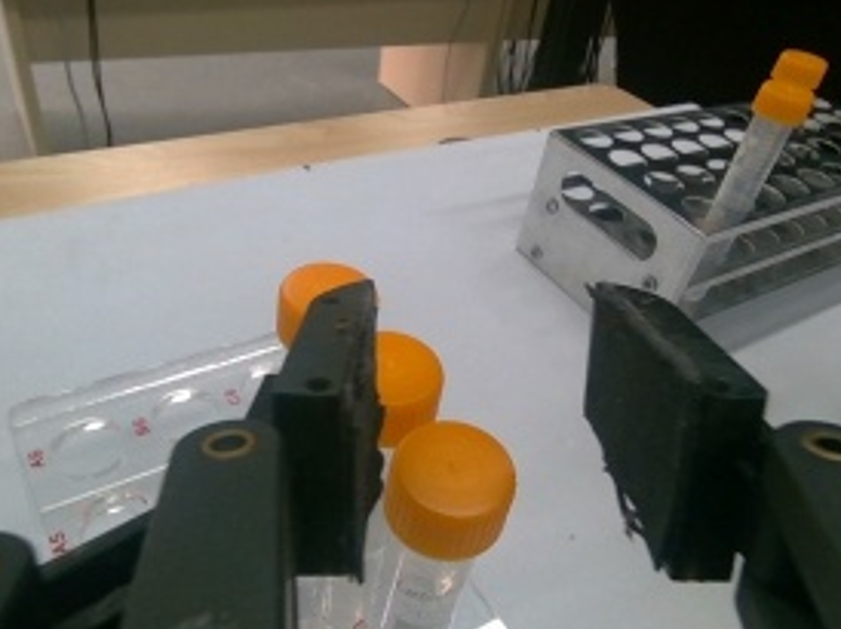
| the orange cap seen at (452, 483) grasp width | 1.9cm |
